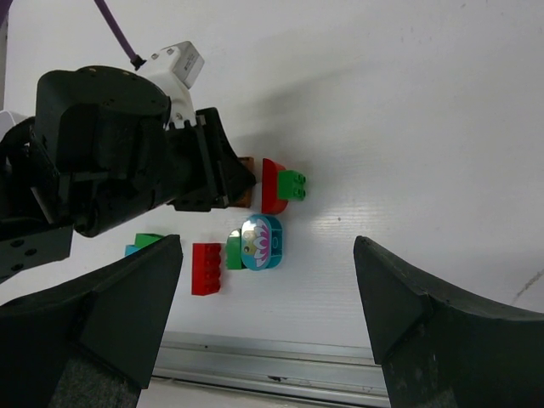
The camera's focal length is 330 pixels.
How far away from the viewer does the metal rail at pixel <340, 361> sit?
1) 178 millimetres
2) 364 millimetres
2
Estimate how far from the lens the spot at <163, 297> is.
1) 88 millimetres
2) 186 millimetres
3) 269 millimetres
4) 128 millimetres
4
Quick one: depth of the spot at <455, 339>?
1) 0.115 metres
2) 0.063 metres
2
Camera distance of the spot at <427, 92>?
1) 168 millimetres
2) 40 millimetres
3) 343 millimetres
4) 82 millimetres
3
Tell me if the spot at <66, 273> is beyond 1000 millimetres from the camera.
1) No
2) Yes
1
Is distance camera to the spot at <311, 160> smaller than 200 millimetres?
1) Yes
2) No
2
